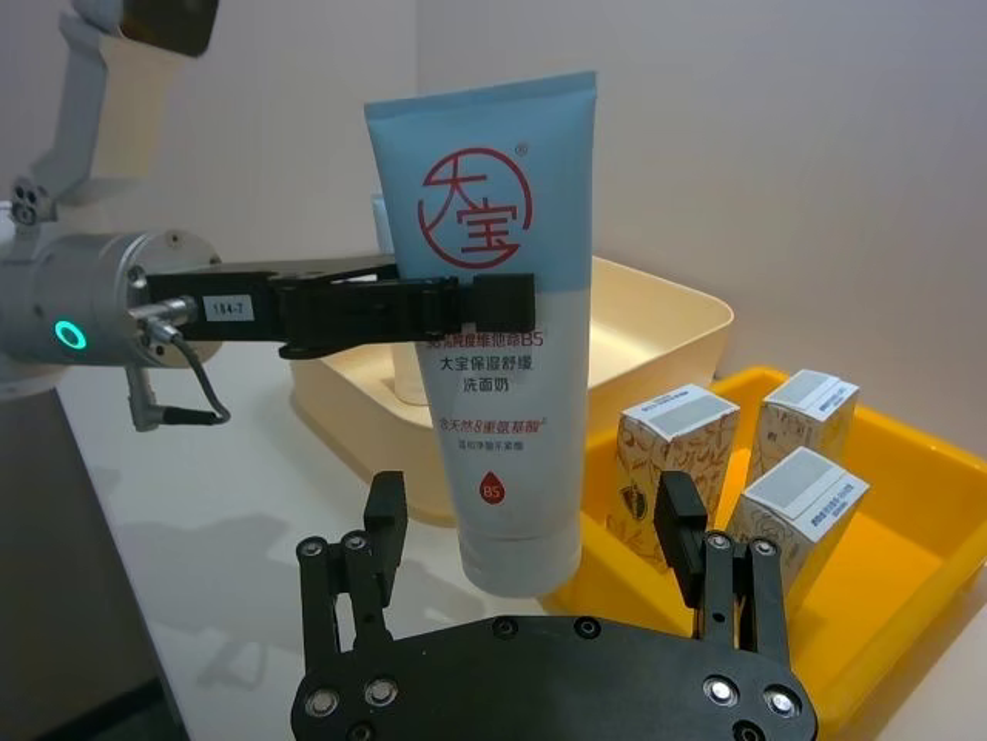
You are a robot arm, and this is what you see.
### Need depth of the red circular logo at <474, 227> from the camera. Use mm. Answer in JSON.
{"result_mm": 191}

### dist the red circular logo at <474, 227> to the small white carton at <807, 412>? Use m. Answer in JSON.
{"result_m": 0.237}

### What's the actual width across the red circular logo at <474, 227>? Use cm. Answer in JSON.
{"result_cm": 3.7}

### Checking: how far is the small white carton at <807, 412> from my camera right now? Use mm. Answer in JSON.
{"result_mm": 332}

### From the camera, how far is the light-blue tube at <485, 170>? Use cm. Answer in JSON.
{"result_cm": 18.5}

